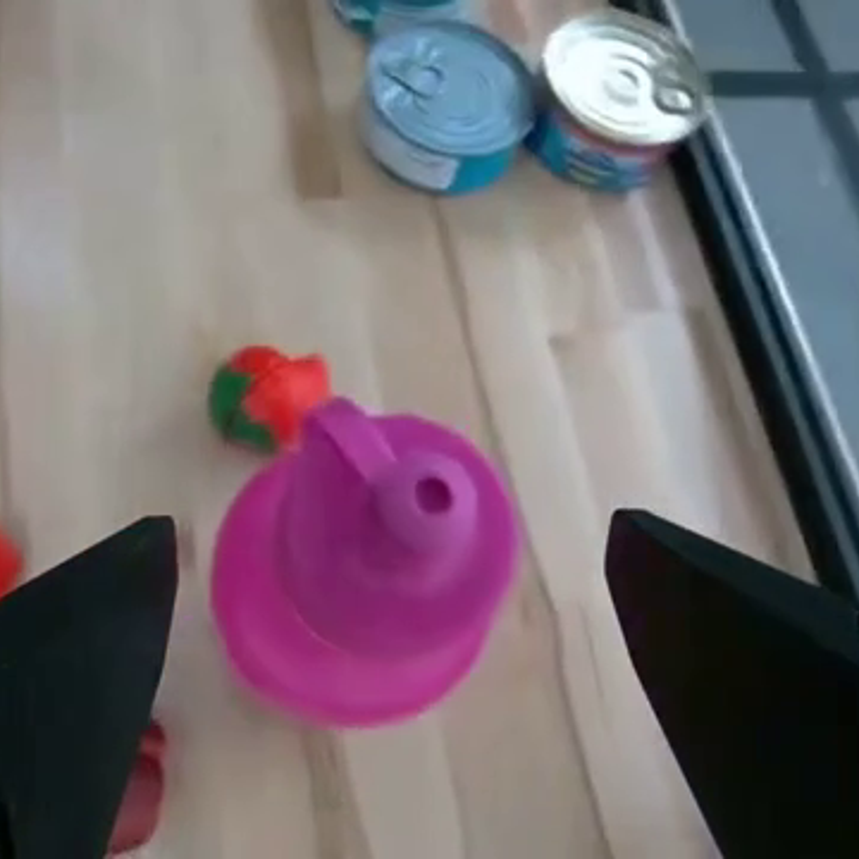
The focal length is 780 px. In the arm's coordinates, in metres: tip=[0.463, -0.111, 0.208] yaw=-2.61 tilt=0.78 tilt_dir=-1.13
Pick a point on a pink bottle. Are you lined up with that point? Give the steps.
Pink bottle: pixel (366, 561)
Going straight down, the gripper lands at: (381, 600)
Error right in the image ≈ -0.003 m
Error up in the image ≈ 0.006 m
Image right, in the arm's axes = (cos(yaw), sin(yaw)) = (cos(-2.61), sin(-2.61)) = (-0.862, -0.507)
Image up, in the arm's axes = (-sin(yaw), cos(yaw)) = (0.507, -0.862)
Move = error right × image right + error up × image up = -0.003 × (-0.862, -0.507) + 0.006 × (0.507, -0.862) = (0.006, -0.004) m
Goal = tip + move = (0.463, -0.111) + (0.006, -0.004) = (0.469, -0.115) m
Length of the move = √(0.006² + (-0.004)²) = 0.007 m
Lined up (within 0.02 m)? 0.007 < 0.02, so yes
